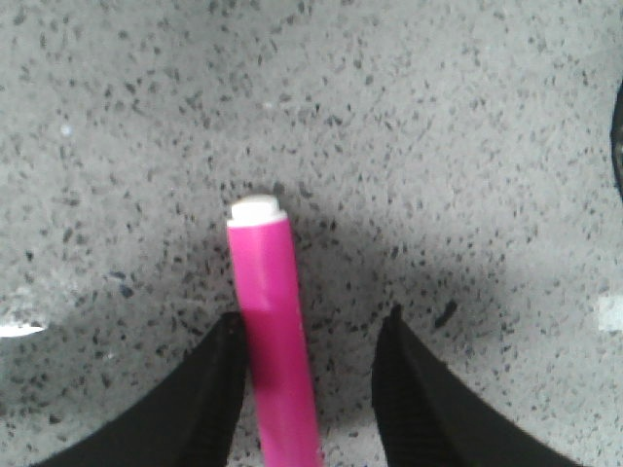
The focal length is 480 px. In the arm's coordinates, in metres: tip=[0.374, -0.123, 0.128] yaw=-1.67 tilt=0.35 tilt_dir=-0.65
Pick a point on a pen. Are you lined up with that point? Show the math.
Pen: pixel (273, 332)
Going straight down, the gripper lands at: (310, 350)
Error right in the image ~ -0.010 m
Error up in the image ~ 0.005 m
Image right, in the arm's axes = (cos(yaw), sin(yaw)) = (cos(-1.67), sin(-1.67)) = (-0.099, -0.995)
Image up, in the arm's axes = (-sin(yaw), cos(yaw)) = (0.995, -0.099)
Move = error right * image right + error up * image up = -0.010 * (-0.099, -0.995) + 0.005 * (0.995, -0.099) = (0.006, 0.009) m
Goal = tip + move = (0.374, -0.123) + (0.006, 0.009) = (0.380, -0.114) m
Length of the move = sqrt(0.006**2 + 0.009**2) = 0.011 m
Lined up (within 0.02 m)? 0.011 < 0.02, so yes
